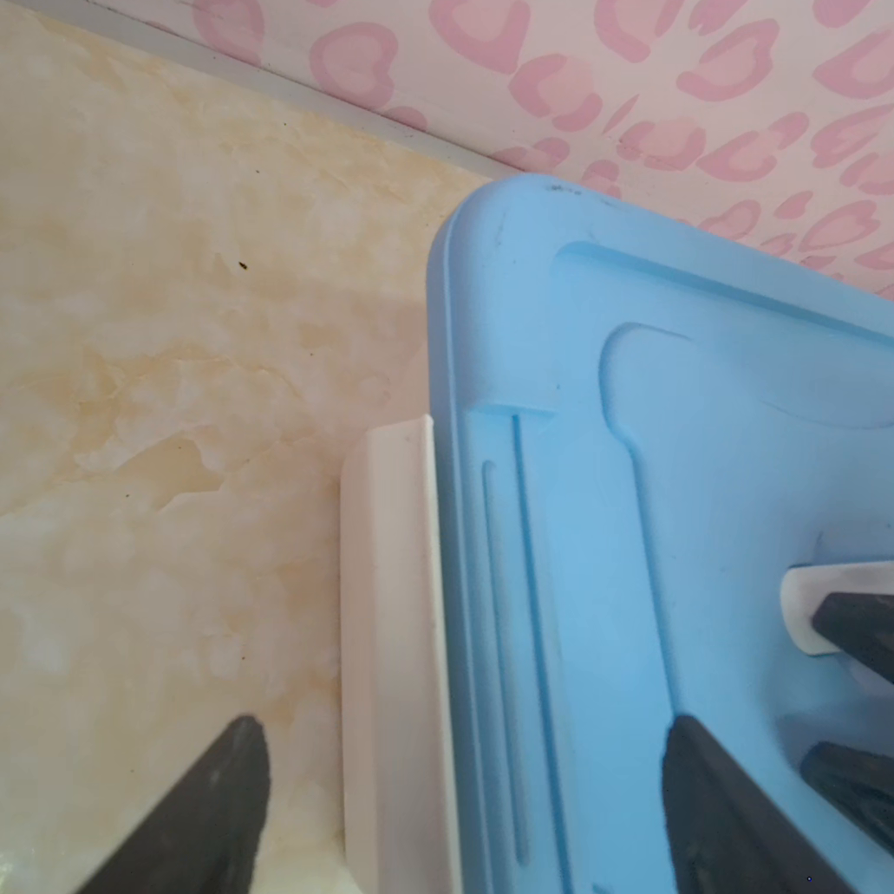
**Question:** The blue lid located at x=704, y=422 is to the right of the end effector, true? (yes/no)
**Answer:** Yes

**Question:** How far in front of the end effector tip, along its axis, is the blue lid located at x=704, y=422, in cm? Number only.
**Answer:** 9.4

